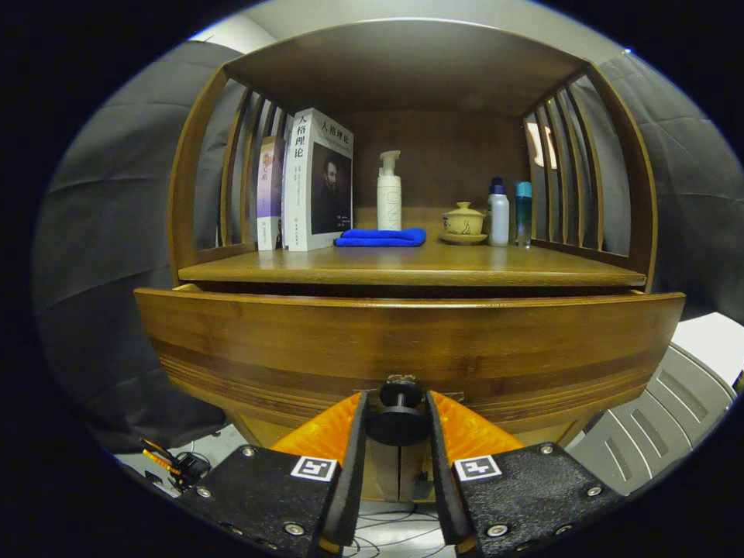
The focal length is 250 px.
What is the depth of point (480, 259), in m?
0.266
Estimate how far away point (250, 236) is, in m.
0.370
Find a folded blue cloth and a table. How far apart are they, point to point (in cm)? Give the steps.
Folded blue cloth: pixel (382, 237), depth: about 39.6 cm
Table: pixel (411, 266), depth: about 21.6 cm
Offset across the image: about 8.1 cm
Depth offset = 39.6 - 21.6 = 18.0 cm
Distance = sqrt(offset across the image^2 + depth offset^2) = sqrt(8.1^2 + 18.0^2) = 19.7 cm
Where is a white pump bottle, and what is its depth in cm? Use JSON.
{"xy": [389, 194], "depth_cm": 41.7}
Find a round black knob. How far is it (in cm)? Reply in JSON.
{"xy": [398, 419], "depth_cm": 11.2}
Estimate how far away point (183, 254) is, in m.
0.226
